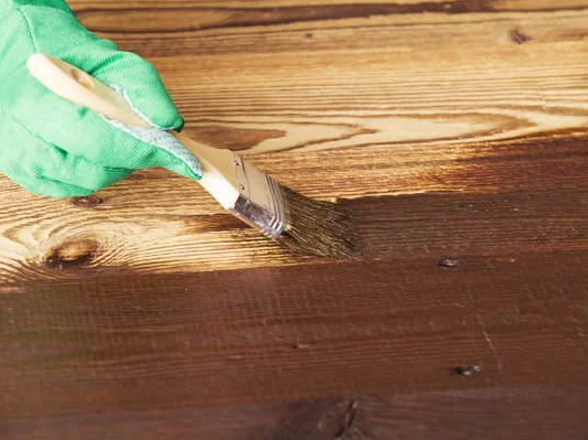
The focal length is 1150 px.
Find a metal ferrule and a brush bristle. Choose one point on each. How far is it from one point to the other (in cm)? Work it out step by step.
Metal ferrule: pixel (258, 200), depth ≈ 60.8 cm
Brush bristle: pixel (318, 227), depth ≈ 64.2 cm
Gap across the image ≈ 3.5 cm
Depth gap = 64.2 − 60.8 = 3.4 cm
Distance = √(gap across the image² + depth gap²) = √(3.5² + 3.4²) = 4.9 cm
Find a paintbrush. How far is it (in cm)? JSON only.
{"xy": [223, 173], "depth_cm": 60.0}
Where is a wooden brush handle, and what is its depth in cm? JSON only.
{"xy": [125, 114], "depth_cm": 56.8}
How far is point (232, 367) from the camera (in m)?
0.605
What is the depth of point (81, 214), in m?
0.650
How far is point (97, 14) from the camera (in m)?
0.743
